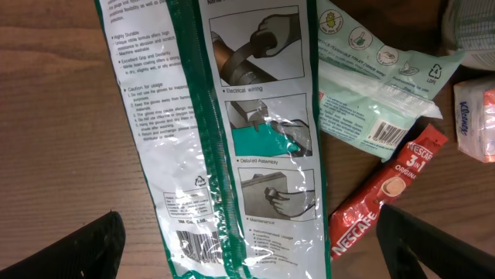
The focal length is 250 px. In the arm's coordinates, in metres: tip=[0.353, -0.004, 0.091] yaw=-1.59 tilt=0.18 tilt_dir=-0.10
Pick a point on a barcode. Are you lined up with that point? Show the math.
Barcode: pixel (199, 247)
Spot straight below the gripper: (244, 161)
Gap right in the image ≈ -0.036 m
Gap up in the image ≈ -0.079 m
Image right, in the arm's axes = (cos(yaw), sin(yaw)) = (cos(-1.59), sin(-1.59)) = (-0.019, -1.000)
Image up, in the arm's axes = (-sin(yaw), cos(yaw)) = (1.000, -0.019)
Move = gap right × image right + gap up × image up = -0.036 × (-0.019, -1.000) + (-0.079) × (1.000, -0.019) = (-0.078, 0.038) m
Target = tip + move = (0.353, -0.004) + (-0.078, 0.038) = (0.275, 0.034) m
Distance to move = √((-0.078)² + 0.038²) = 0.087 m
Lined up (within 0.02 m)? 0.087 ≥ 0.02, so no
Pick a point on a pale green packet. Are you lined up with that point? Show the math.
Pale green packet: pixel (380, 92)
Spot straight below the gripper: (244, 161)
Gap right in the image ≈ 0.085 m
Gap up in the image ≈ 0.047 m
Image right, in the arm's axes = (cos(yaw), sin(yaw)) = (cos(-1.59), sin(-1.59)) = (-0.019, -1.000)
Image up, in the arm's axes = (-sin(yaw), cos(yaw)) = (1.000, -0.019)
Move = gap right × image right + gap up × image up = 0.085 × (-0.019, -1.000) + 0.047 × (1.000, -0.019) = (0.045, -0.086) m
Target = tip + move = (0.353, -0.004) + (0.045, -0.086) = (0.398, -0.090) m
Distance to move = √(0.045² + (-0.086)²) = 0.097 m
Lined up (within 0.02 m)? 0.097 ≥ 0.02, so no
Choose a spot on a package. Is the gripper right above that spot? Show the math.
Package: pixel (224, 132)
Spot straight below the gripper: (244, 161)
Gap right in the image ≈ -0.013 m
Gap up in the image ≈ 0.020 m
Image right, in the arm's axes = (cos(yaw), sin(yaw)) = (cos(-1.59), sin(-1.59)) = (-0.019, -1.000)
Image up, in the arm's axes = (-sin(yaw), cos(yaw)) = (1.000, -0.019)
Move = gap right × image right + gap up × image up = -0.013 × (-0.019, -1.000) + 0.020 × (1.000, -0.019) = (0.020, 0.013) m
Target = tip + move = (0.353, -0.004) + (0.020, 0.013) = (0.373, 0.009) m
Distance to move = √(0.020² + 0.013²) = 0.024 m
Lined up (within 0.02 m)? 0.024 ≥ 0.02, so no
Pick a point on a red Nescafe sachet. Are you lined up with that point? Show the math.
Red Nescafe sachet: pixel (387, 197)
Spot straight below the gripper: (244, 161)
Gap right in the image ≈ 0.110 m
Gap up in the image ≈ -0.034 m
Image right, in the arm's axes = (cos(yaw), sin(yaw)) = (cos(-1.59), sin(-1.59)) = (-0.019, -1.000)
Image up, in the arm's axes = (-sin(yaw), cos(yaw)) = (1.000, -0.019)
Move = gap right × image right + gap up × image up = 0.110 × (-0.019, -1.000) + (-0.034) × (1.000, -0.019) = (-0.036, -0.109) m
Target = tip + move = (0.353, -0.004) + (-0.036, -0.109) = (0.317, -0.113) m
Distance to move = √((-0.036)² + (-0.109)²) = 0.115 m
Lined up (within 0.02 m)? 0.115 ≥ 0.02, so no
